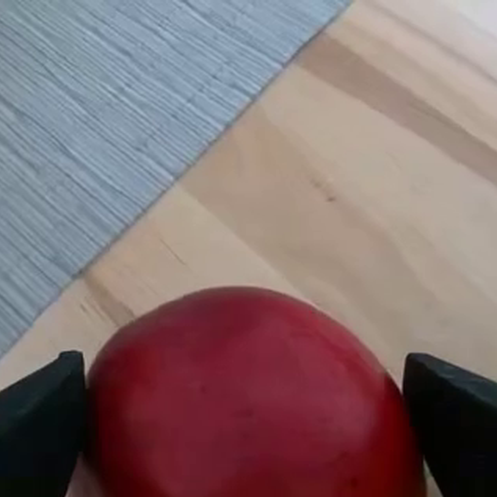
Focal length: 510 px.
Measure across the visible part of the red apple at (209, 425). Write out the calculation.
Real size ≈ 6.1 cm
Opposite edges: (88, 425), (408, 425)
Size in the image = 408 - 88 = 320 px
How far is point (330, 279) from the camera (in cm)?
17.5
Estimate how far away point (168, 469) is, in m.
0.085
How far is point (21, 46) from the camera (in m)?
0.208
